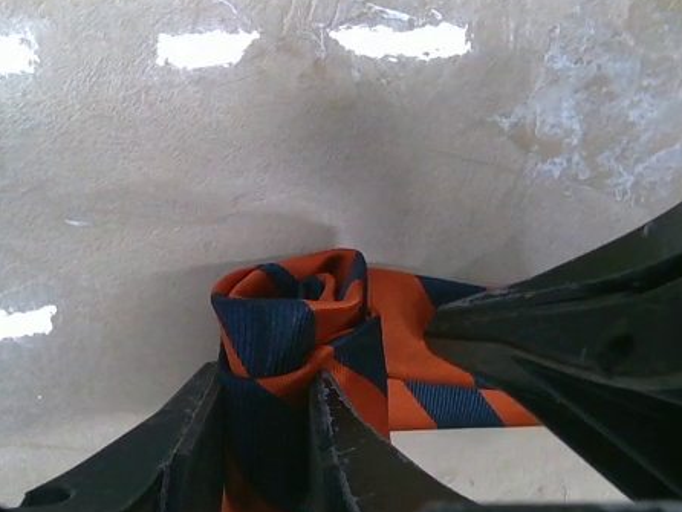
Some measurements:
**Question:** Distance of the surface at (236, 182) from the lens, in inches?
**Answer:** I'd say 6.7in.

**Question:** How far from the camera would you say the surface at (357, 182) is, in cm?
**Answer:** The surface at (357, 182) sits about 18.3cm away.

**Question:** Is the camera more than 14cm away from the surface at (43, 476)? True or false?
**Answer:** True

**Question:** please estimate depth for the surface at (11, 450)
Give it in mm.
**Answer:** 166mm or so.

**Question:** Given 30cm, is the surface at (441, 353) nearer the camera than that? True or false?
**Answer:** True

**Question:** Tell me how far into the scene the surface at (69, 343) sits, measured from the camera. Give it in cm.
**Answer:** It's about 16.5cm away.

